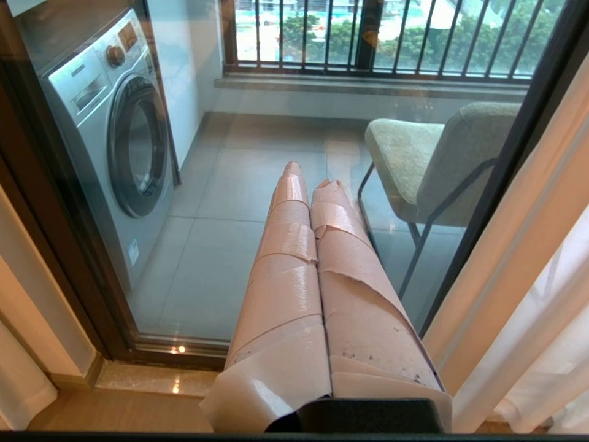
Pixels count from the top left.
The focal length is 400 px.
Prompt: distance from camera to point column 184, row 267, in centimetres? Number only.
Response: 108.4

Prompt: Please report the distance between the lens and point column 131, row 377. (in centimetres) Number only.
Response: 132.9

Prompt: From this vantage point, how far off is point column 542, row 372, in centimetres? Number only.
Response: 94.5

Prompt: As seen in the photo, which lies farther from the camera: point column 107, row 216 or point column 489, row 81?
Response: point column 107, row 216

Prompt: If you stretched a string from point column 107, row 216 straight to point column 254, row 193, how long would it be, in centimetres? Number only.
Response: 38.6

